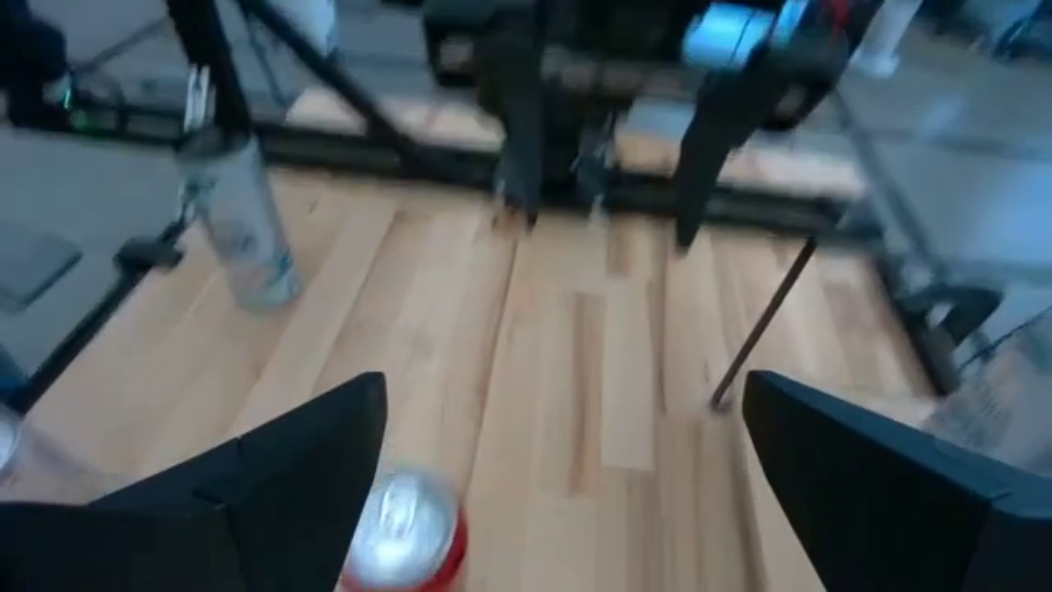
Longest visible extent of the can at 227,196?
6.1 inches.

